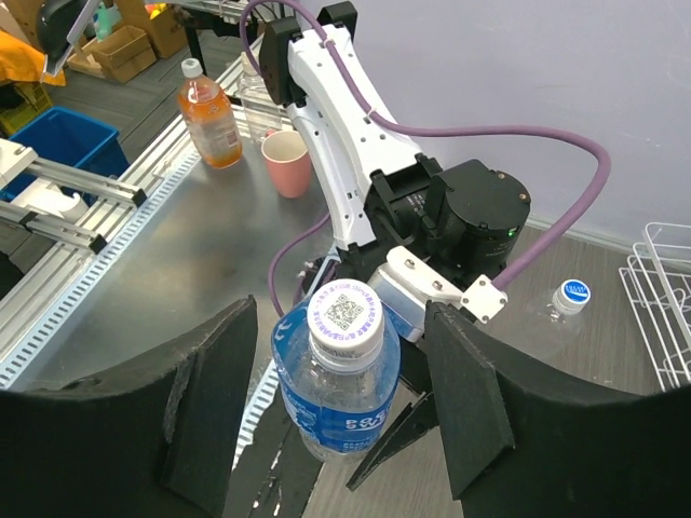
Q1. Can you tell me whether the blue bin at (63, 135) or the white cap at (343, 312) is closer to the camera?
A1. The white cap, it seems.

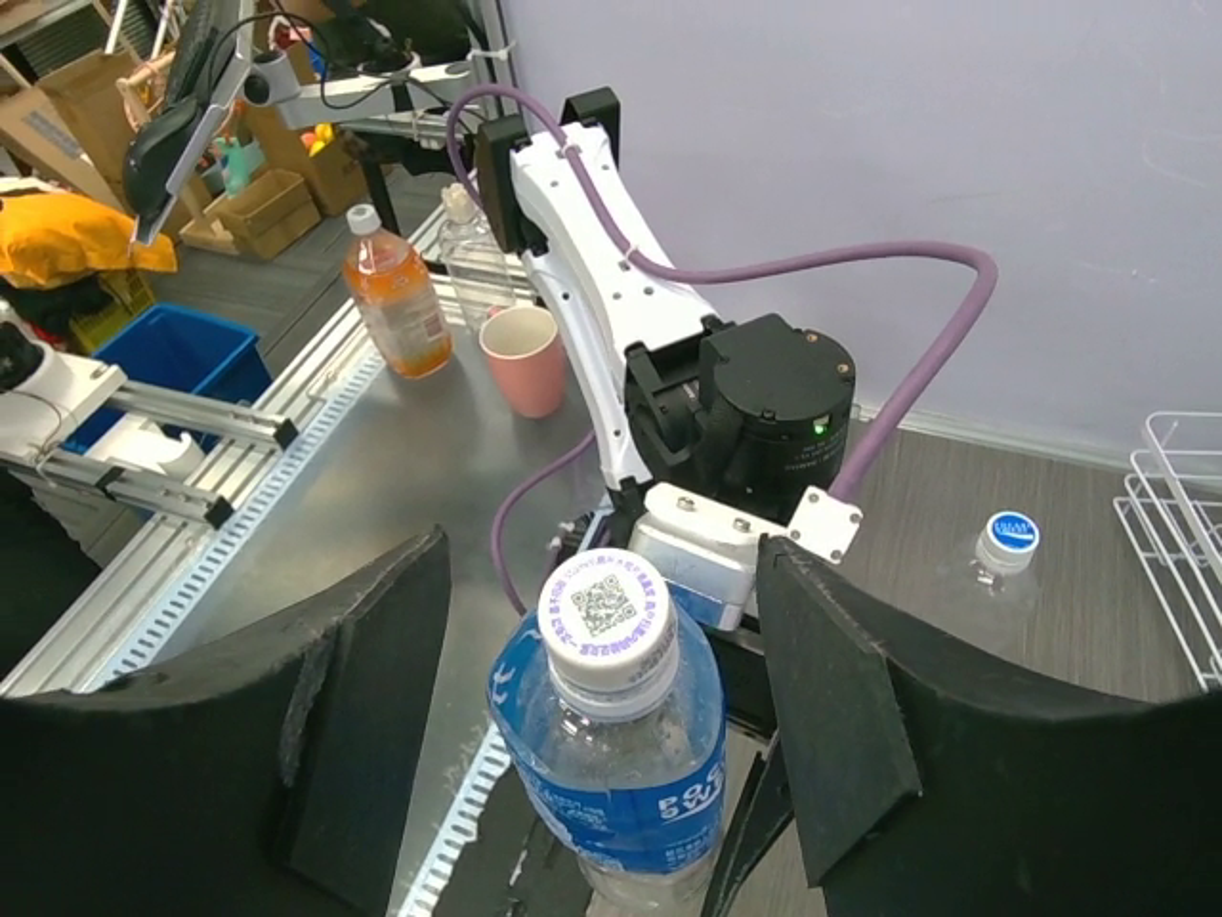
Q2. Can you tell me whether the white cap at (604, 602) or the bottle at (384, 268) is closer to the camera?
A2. The white cap, it seems.

